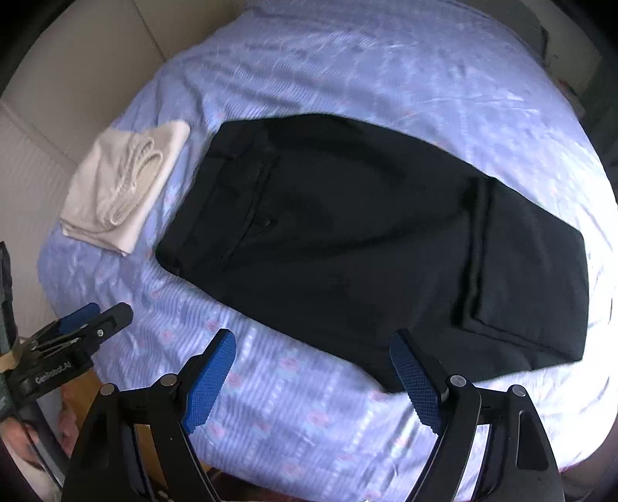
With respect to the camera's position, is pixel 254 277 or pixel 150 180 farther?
pixel 150 180

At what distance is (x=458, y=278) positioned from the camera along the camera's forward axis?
22.5 cm

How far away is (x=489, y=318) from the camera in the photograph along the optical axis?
0.693 feet

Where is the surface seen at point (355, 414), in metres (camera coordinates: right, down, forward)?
(0.043, 0.157, 0.209)

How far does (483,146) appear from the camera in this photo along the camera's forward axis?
0.268 metres

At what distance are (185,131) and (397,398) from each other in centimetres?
48.0

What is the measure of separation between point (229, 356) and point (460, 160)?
1.077ft

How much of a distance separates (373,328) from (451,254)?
0.394 feet

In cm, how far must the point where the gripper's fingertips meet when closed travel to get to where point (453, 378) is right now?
8.0

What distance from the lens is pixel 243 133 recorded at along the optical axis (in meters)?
0.288

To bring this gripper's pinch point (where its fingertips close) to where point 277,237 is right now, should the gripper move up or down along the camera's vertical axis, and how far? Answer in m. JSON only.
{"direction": "up", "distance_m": 0.063}

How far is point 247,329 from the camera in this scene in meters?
0.249

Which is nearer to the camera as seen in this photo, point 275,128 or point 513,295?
point 513,295

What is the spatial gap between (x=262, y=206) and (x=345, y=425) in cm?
25.6

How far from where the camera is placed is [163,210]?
0.944ft

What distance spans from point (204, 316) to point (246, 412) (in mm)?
122

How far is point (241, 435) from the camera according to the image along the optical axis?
0.211m

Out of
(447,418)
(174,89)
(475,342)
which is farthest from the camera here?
(174,89)

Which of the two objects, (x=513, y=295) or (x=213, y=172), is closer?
(x=513, y=295)

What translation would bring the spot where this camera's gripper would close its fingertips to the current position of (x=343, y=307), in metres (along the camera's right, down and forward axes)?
(0.027, 0.006, 0.092)

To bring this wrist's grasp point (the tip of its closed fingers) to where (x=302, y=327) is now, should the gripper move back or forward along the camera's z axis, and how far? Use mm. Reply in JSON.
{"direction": "forward", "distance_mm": 85}

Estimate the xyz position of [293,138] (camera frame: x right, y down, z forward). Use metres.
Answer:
(-0.026, -0.159, 0.276)

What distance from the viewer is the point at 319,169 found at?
262mm

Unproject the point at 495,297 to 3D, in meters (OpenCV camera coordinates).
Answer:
(0.212, 0.040, 0.216)

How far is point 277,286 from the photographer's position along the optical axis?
0.230 metres

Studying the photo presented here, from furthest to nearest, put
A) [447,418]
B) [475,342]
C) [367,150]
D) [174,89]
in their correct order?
[174,89]
[367,150]
[475,342]
[447,418]

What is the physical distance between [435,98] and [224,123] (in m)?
0.350
